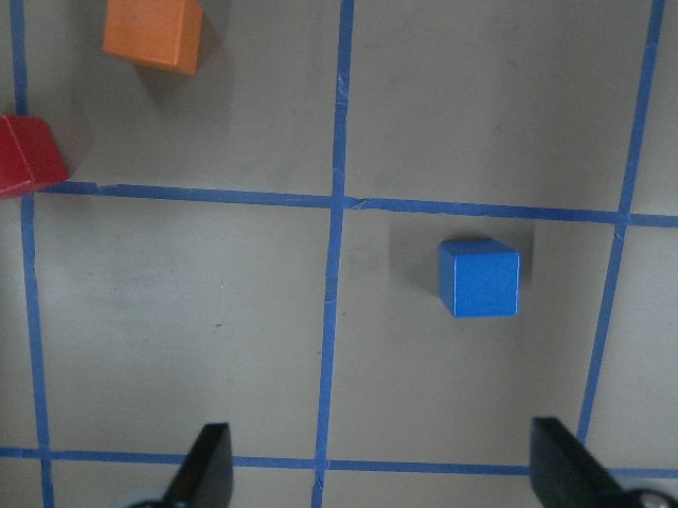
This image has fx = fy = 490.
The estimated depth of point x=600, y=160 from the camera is 40cm.
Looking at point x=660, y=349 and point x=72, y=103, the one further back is point x=660, y=349.
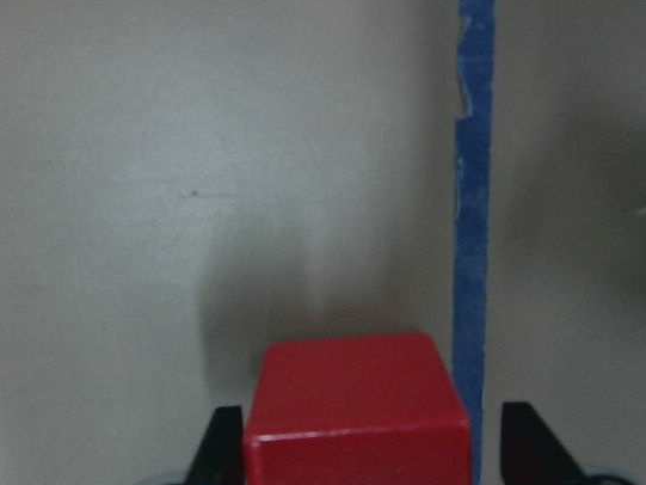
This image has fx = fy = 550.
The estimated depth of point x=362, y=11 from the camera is 15cm.
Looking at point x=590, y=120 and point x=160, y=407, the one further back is point x=160, y=407.
